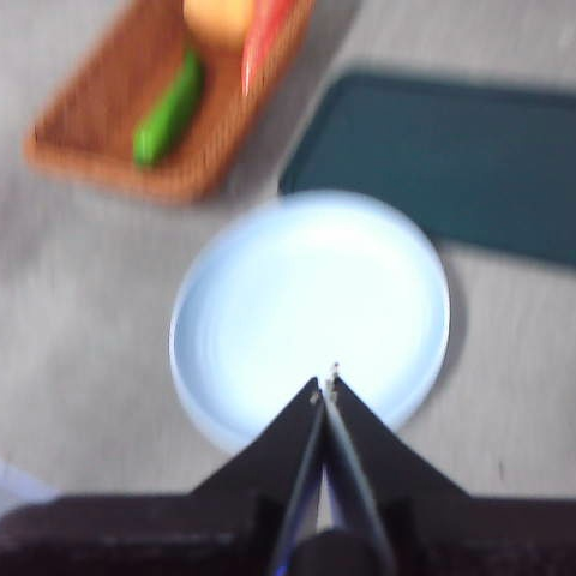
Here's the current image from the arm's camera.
Question: Would the hand remain short of the pepper at pixel [169, 108] following a 80 cm forward move along its axis?
Options: Yes | No
Answer: No

Question: In the direction the fingers point, how far is the tray at pixel [472, 162] ahead of the jaws?
Options: 32.9 cm | 16.6 cm | 8.4 cm | 65.3 cm
Answer: 32.9 cm

Question: camera view, up or down, to get the fingers pointed at the pepper at pixel [169, 108]
Options: up | down
Answer: up

Question: How much approach distance remains between the fingertips and the plate at pixel [304, 300]?
Options: 27.4 cm | 17.6 cm
Answer: 27.4 cm

Question: Up or down, and how much, to bring the fingers in line with the tray at pixel [472, 162] in the wrist camera picture, in centimetres?
Answer: 0.8 cm up.

